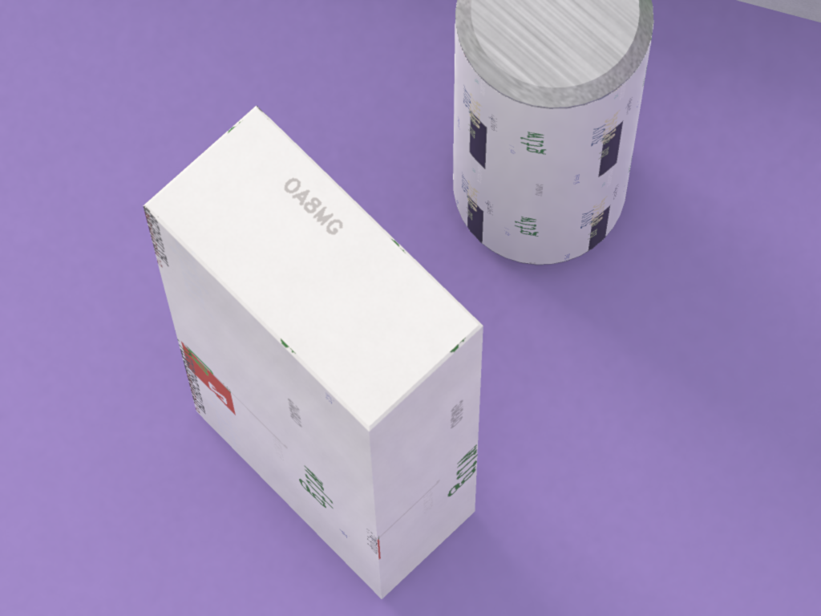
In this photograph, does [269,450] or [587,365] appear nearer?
[269,450]

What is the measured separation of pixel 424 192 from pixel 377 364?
0.210 meters

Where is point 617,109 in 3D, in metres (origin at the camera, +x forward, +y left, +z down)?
(0.832, -0.056, -0.054)

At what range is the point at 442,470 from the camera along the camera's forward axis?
2.736ft

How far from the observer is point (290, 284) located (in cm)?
74.8

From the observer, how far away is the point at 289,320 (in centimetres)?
74.5

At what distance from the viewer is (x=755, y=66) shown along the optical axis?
957 millimetres

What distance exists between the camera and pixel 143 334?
931 mm

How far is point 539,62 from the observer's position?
81.3 cm

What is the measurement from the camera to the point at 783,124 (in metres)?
0.951

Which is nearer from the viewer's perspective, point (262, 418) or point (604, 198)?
point (262, 418)

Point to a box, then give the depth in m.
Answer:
[321,350], 0.742 m

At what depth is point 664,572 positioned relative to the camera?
2.974 feet

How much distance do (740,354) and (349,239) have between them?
21.3 centimetres

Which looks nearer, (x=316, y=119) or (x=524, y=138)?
(x=524, y=138)

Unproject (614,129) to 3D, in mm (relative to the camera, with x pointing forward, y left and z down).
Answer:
(845, -56, -49)

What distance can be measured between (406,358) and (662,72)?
0.245m

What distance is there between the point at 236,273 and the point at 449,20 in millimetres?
236
